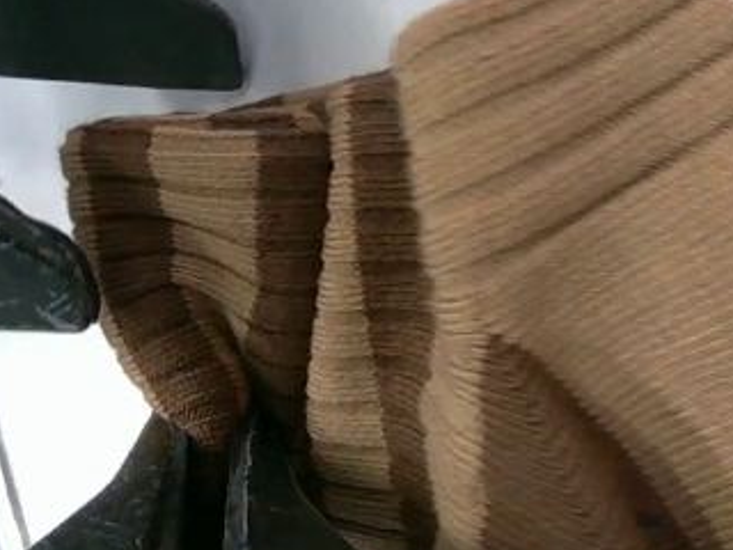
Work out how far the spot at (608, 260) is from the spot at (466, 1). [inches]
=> 1.2 in
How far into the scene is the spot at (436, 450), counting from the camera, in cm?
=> 10.2 cm
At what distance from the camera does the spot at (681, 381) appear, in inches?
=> 3.5 in
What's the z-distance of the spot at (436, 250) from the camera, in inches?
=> 3.8 in
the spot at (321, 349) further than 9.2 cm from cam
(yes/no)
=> yes
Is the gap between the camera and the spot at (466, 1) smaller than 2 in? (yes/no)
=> no
